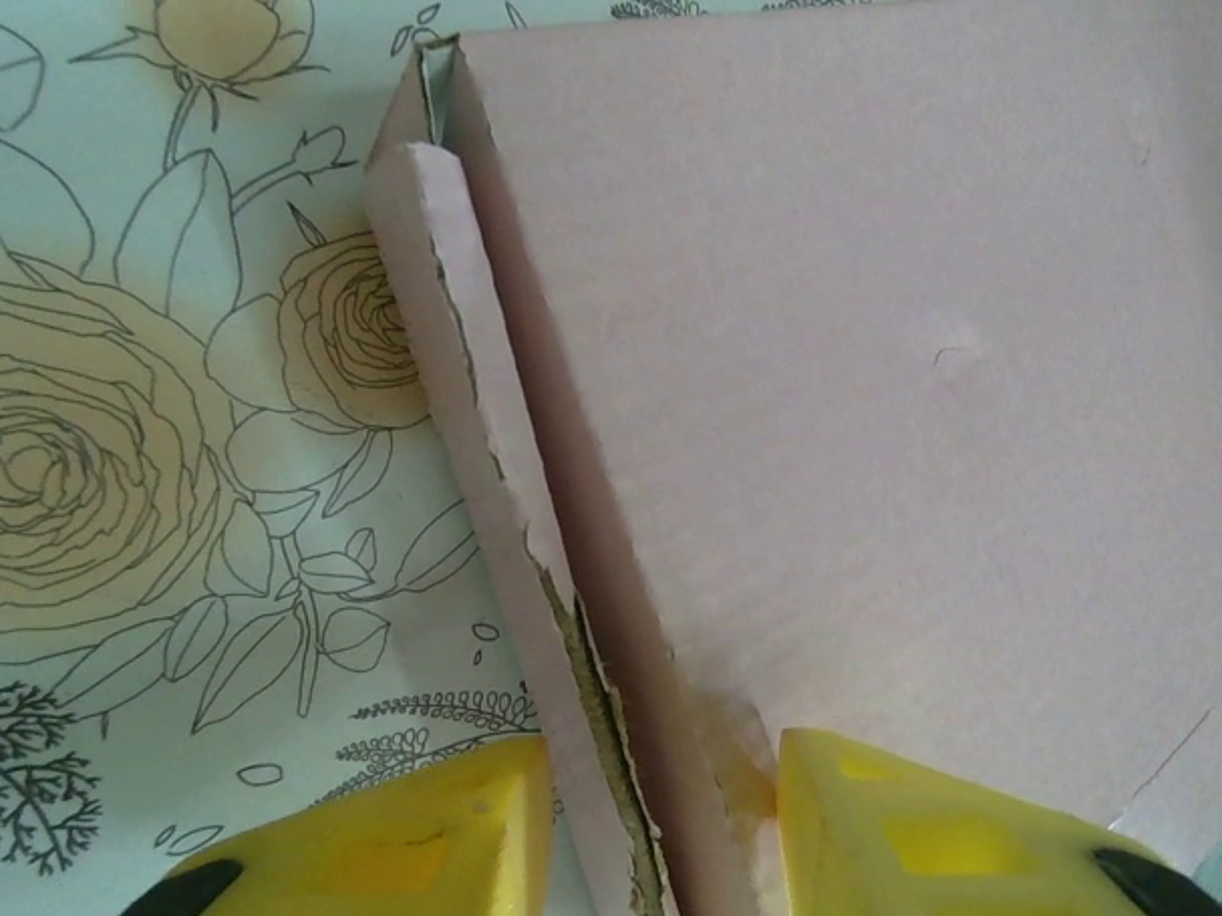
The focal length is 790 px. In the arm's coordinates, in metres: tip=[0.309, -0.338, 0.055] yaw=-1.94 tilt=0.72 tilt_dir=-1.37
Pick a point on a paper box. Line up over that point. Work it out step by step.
Paper box: pixel (848, 337)
Where the gripper would land: (666, 771)
Offset right in the image ≈ 0.028 m
Offset up in the image ≈ 0.052 m
Image right, in the arm's axes = (cos(yaw), sin(yaw)) = (cos(-1.94), sin(-1.94)) = (-0.361, -0.933)
Image up, in the arm's axes = (-sin(yaw), cos(yaw)) = (0.933, -0.361)
Move = offset right × image right + offset up × image up = 0.028 × (-0.361, -0.933) + 0.052 × (0.933, -0.361) = (0.038, -0.045) m
New position = tip + move = (0.309, -0.338) + (0.038, -0.045) = (0.347, -0.383) m
Distance to move = √(0.038² + (-0.045)²) = 0.059 m
Lined up before the move (within 0.02 m)? 0.059 ≥ 0.02, so no
